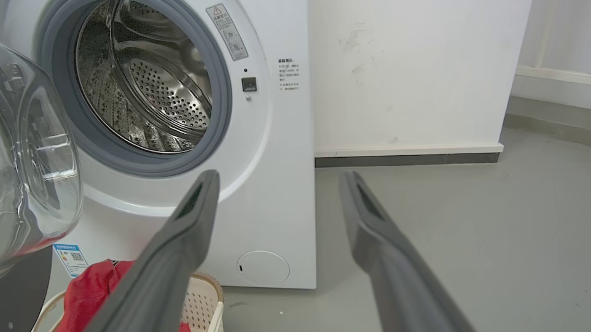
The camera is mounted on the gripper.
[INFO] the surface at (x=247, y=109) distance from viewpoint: 495 mm
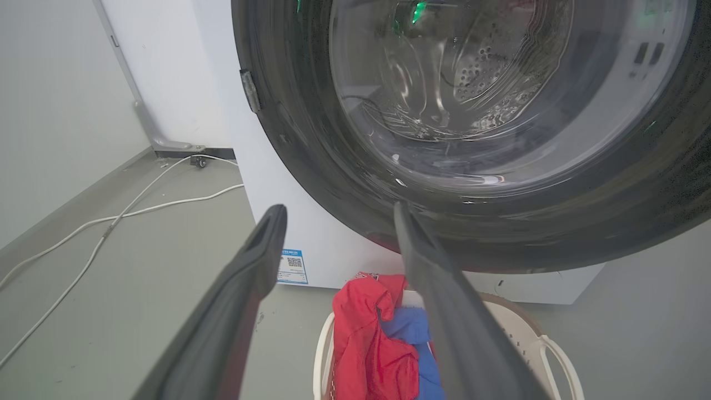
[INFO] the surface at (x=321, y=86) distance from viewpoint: 319 mm
